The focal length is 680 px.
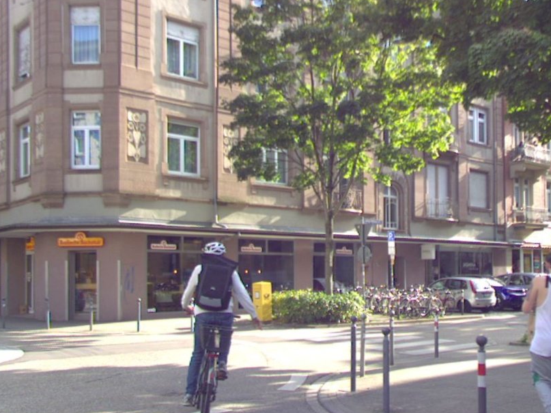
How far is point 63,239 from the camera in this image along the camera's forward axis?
2363 cm

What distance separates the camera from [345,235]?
28430 mm

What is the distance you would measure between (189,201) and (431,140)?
9353 mm

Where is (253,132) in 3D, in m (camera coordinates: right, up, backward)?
(-0.70, 2.47, -24.07)

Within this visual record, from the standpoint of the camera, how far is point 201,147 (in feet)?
85.8

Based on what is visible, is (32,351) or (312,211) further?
(312,211)

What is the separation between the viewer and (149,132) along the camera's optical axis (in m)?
24.7

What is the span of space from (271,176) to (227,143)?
292cm

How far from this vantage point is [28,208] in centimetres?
2561

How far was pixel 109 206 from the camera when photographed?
2378 centimetres

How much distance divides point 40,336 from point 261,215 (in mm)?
10972

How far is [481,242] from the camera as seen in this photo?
34506 mm

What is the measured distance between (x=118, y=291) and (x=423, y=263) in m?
16.1

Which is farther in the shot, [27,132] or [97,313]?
[27,132]

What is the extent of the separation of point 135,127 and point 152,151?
989mm

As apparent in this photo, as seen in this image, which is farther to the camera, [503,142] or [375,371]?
[503,142]

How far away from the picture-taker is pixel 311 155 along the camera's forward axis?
78.1 ft

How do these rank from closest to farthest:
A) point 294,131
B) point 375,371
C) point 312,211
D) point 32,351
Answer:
point 375,371, point 32,351, point 294,131, point 312,211

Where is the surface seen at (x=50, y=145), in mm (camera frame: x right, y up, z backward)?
(-7599, 1952, -24149)

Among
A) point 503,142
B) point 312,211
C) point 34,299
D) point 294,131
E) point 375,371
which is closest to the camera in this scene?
point 375,371

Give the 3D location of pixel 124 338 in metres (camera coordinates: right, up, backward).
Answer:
(-3.77, -3.25, -17.34)

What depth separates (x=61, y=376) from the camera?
10294 mm

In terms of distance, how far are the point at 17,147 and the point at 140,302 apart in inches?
317
